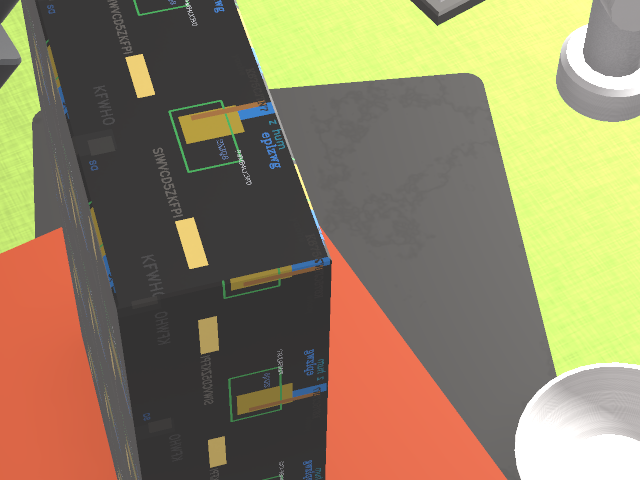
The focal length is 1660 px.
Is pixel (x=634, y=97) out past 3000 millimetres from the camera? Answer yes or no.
no
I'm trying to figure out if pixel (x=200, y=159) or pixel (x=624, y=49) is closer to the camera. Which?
pixel (x=200, y=159)
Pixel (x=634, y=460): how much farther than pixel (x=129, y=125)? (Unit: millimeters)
596 millimetres
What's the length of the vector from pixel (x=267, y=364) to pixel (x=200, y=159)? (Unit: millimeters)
60 millimetres
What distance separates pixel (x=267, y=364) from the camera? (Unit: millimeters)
458 millimetres
